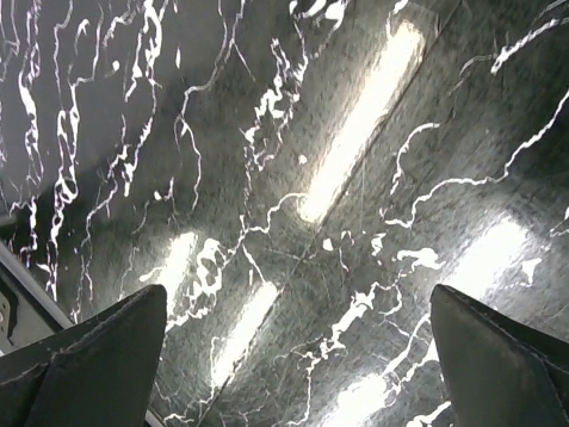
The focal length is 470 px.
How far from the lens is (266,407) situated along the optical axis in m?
0.325

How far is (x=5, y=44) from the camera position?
388mm

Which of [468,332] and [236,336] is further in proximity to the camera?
[236,336]

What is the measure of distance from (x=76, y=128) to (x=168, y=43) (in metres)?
0.123

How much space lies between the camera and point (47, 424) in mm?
80

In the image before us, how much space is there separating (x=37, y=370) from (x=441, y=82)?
0.606 ft

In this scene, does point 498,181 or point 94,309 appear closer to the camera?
point 498,181

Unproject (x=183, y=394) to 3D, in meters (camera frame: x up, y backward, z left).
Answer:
(-0.149, -0.380, 0.083)

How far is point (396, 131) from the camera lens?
0.720 feet

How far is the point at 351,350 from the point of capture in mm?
268

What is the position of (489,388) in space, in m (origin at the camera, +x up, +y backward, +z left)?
(-0.039, -0.100, -0.046)

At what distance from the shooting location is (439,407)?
244mm

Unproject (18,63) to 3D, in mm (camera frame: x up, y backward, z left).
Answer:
(120, -386, 213)

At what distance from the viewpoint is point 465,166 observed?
0.673 ft

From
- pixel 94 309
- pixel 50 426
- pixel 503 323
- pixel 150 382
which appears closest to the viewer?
pixel 50 426

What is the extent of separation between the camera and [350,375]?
0.274 metres

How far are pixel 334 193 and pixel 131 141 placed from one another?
6.36 inches

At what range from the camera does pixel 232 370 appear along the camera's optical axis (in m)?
0.335

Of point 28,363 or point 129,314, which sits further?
point 129,314

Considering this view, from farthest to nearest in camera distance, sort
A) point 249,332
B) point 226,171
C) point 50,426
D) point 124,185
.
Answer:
point 124,185, point 249,332, point 226,171, point 50,426

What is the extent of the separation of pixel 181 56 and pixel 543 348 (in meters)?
0.255

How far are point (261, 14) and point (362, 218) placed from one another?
11.7 cm

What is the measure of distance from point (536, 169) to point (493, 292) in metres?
0.060
